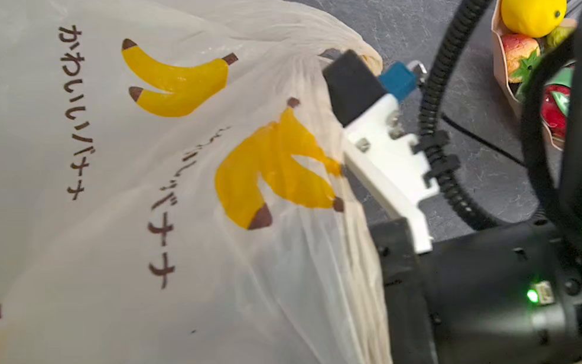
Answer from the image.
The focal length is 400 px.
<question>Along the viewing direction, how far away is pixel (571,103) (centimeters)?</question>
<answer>Around 9.8 cm.</answer>
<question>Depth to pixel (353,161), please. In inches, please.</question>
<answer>Around 6.8 in.</answer>
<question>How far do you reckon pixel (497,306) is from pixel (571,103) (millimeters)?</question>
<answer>Around 64 mm.</answer>
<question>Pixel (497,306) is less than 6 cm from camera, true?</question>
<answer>No.</answer>
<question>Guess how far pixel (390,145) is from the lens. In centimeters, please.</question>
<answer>Around 17.0 cm.</answer>
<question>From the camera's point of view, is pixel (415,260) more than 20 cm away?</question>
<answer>No.</answer>
